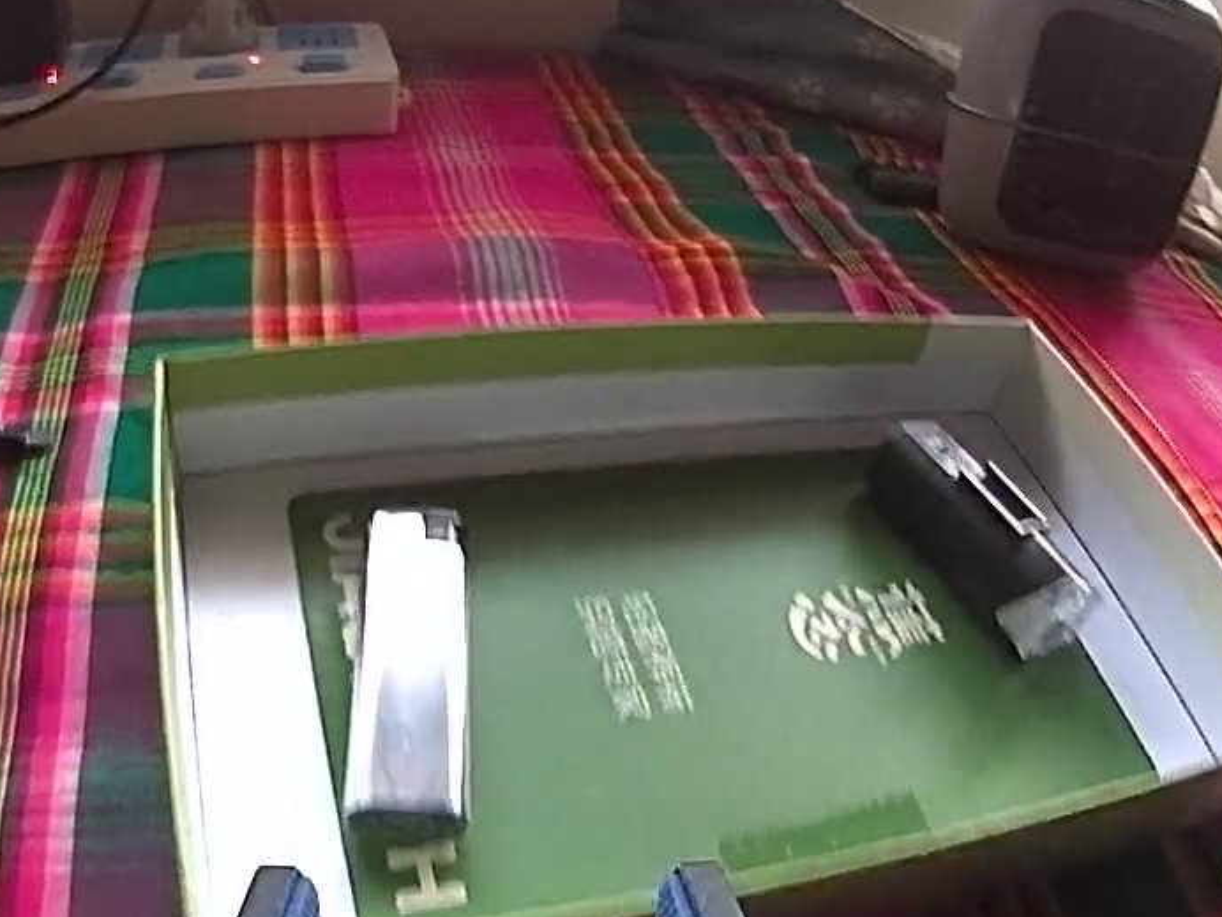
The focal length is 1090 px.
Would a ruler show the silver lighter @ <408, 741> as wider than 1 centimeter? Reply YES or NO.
YES
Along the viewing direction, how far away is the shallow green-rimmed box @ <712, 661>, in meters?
0.231 meters
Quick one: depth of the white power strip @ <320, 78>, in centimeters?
38.2 centimeters
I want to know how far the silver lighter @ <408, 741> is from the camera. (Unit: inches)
7.9 inches
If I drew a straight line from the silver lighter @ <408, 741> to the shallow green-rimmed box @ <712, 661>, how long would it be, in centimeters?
7.1 centimeters
